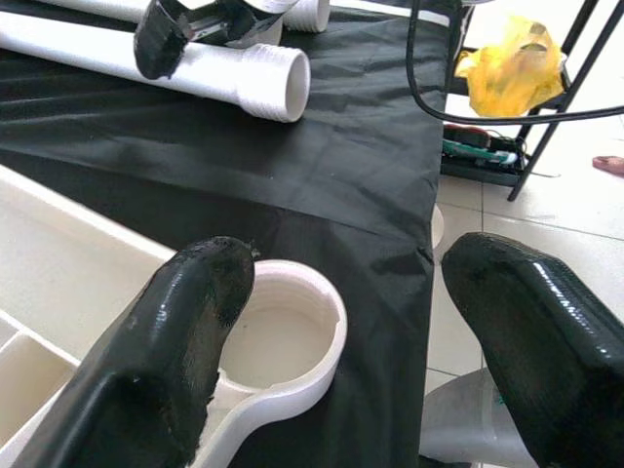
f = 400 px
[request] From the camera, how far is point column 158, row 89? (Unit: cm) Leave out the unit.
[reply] 38.3
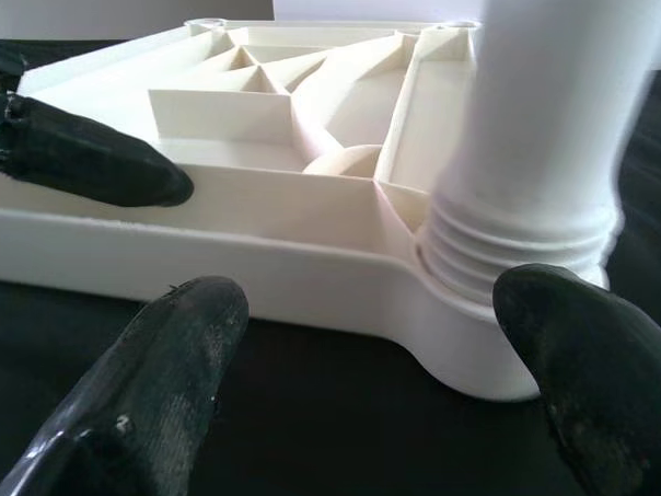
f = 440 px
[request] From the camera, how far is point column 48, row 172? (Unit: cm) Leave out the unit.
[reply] 16.6
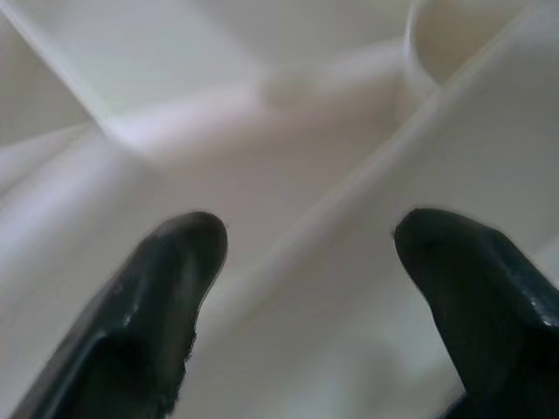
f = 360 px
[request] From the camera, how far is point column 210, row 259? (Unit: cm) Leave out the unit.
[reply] 8.6
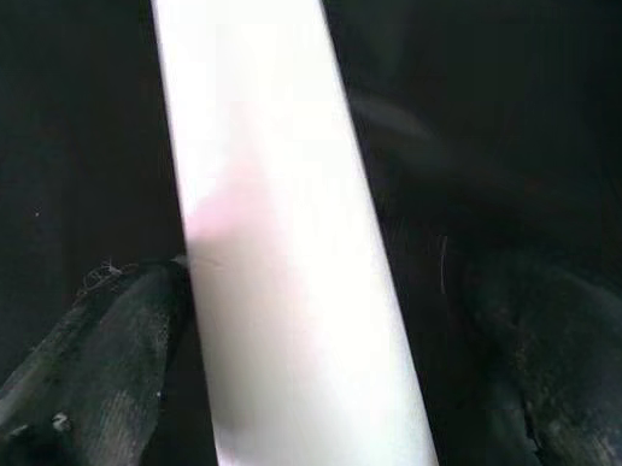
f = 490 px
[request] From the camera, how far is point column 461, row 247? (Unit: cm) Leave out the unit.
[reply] 10.8
